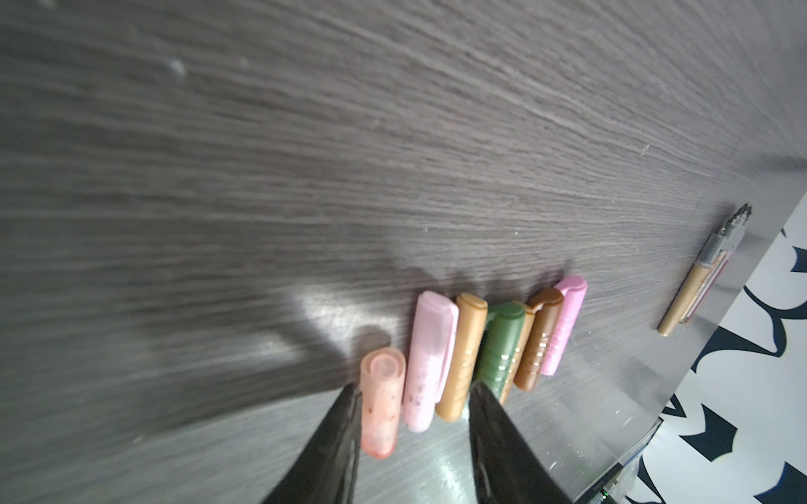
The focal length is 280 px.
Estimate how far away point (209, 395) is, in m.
0.077
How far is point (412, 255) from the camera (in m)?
0.093
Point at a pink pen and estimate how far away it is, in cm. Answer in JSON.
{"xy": [430, 350], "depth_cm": 10.1}
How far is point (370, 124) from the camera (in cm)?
7.0
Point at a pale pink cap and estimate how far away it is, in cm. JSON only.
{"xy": [382, 363], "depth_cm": 9.7}
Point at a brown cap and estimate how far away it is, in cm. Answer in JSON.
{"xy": [547, 303], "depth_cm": 13.7}
